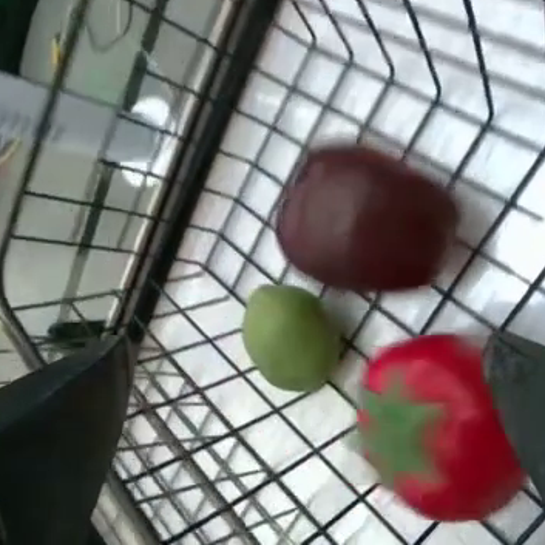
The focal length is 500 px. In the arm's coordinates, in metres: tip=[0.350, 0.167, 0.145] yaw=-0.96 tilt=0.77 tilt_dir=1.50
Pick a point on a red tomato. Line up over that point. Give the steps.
Red tomato: at (440, 429)
Where the gripper would land: (445, 344)
Error right in the picture ≈ 0.001 m
Error up in the picture ≈ -0.029 m
Picture right, in the arm's axes = (cos(yaw), sin(yaw)) = (cos(-0.96), sin(-0.96)) = (0.574, -0.819)
Picture up, in the arm's axes = (-sin(yaw), cos(yaw)) = (0.819, 0.574)
Move = error right · picture right + error up · picture up = 0.001 · (0.574, -0.819) + (-0.029) · (0.819, 0.574) = (-0.023, -0.017) m
New position = tip + move = (0.350, 0.167) + (-0.023, -0.017) = (0.327, 0.150) m
Length of the move = √((-0.023)² + (-0.017)²) = 0.029 m
Lined up before the move (within 0.02 m)? 0.029 ≥ 0.02, so no
